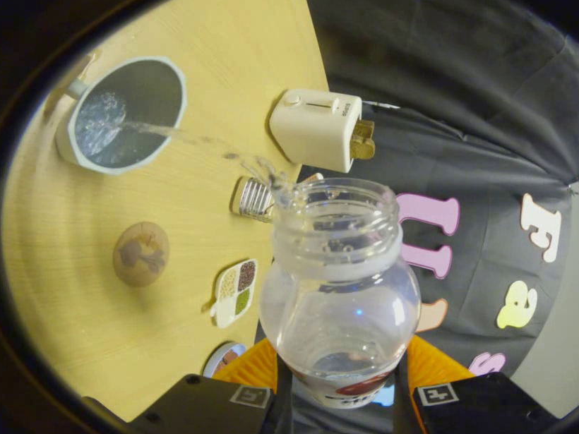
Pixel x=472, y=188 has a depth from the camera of 705mm.
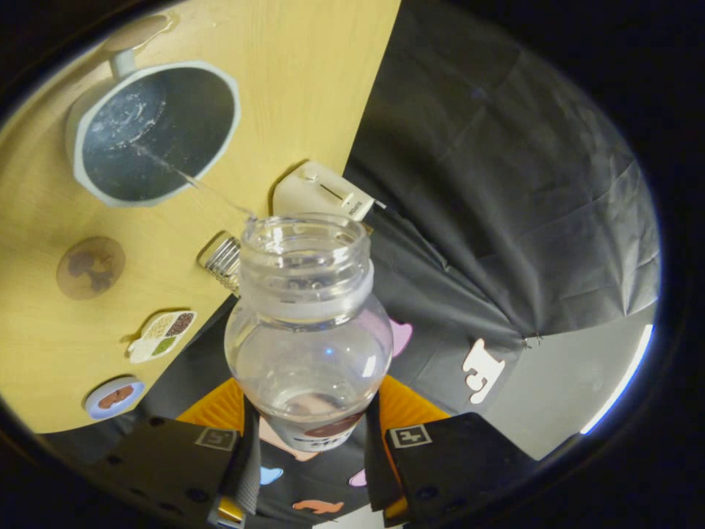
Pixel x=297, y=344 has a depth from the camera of 74mm.
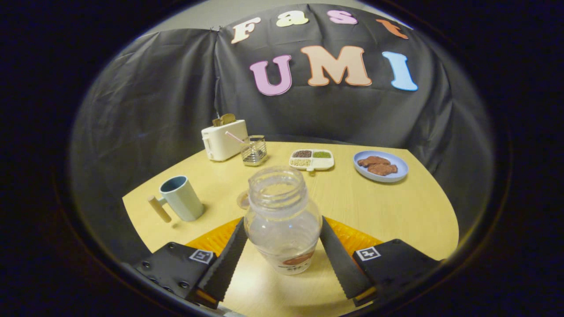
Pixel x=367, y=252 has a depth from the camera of 64mm.
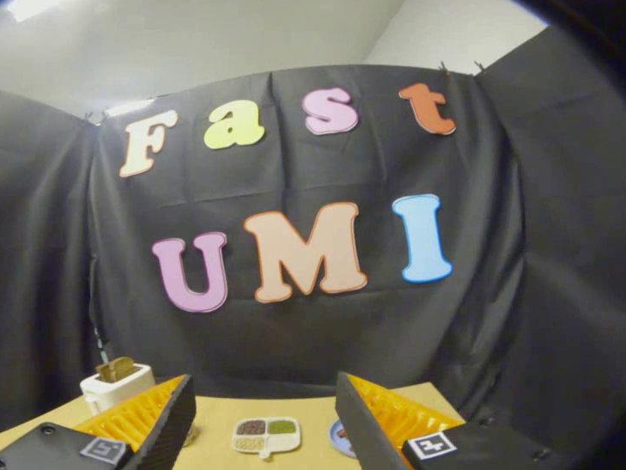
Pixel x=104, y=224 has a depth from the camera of 976mm.
